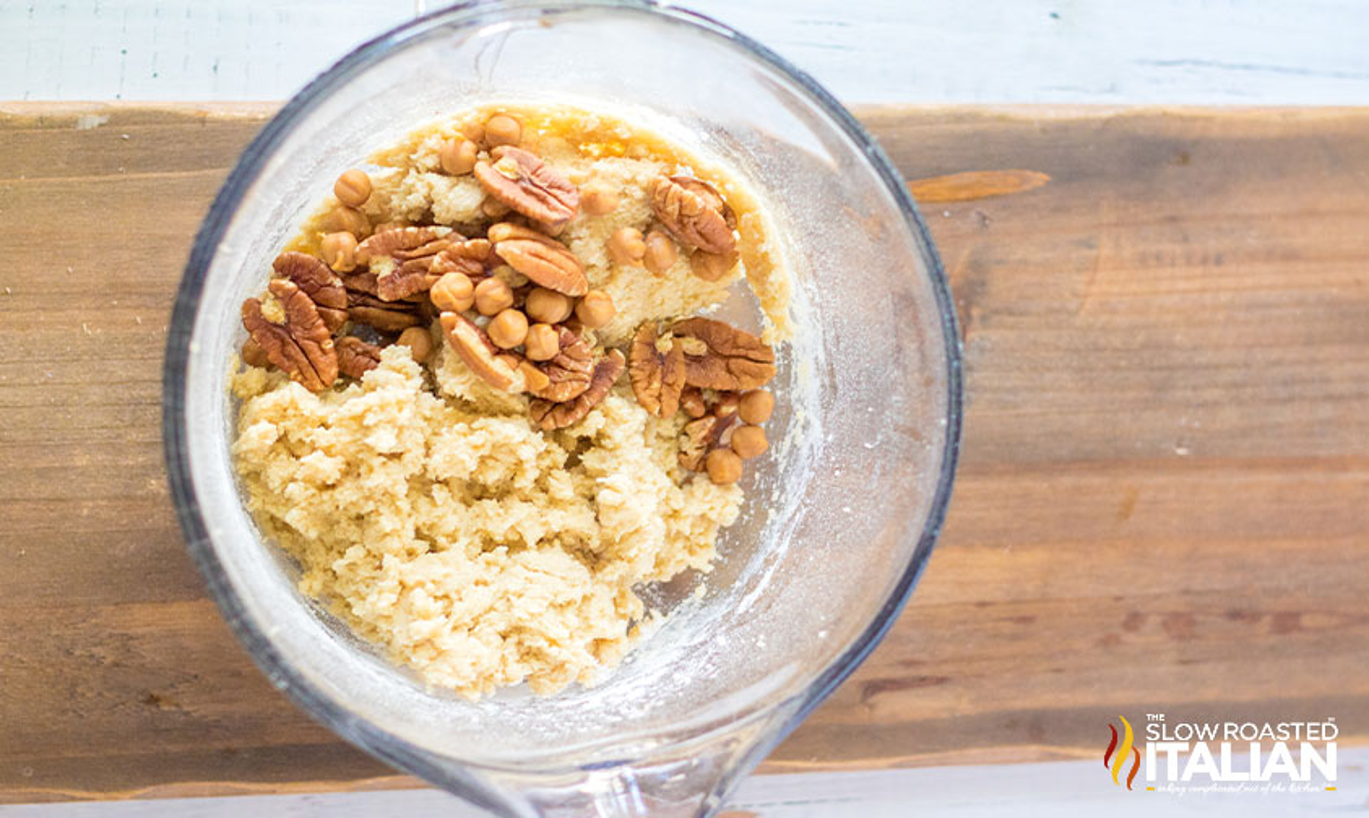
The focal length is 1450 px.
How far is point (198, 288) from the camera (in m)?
0.324
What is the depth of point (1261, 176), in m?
0.451
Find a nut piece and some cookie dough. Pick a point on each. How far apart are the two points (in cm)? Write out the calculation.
Nut piece: at (293, 335), depth: about 36.4 cm
Cookie dough: at (475, 460), depth: about 36.4 cm
Gap in the image plane: about 5.6 cm
Depth gap = 36.4 - 36.4 = 0.0 cm
Total distance = sqrt(gap in the image plane^2 + depth gap^2) = sqrt(5.6^2 + 0.0^2) = 5.6 cm
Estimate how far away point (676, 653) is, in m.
0.397
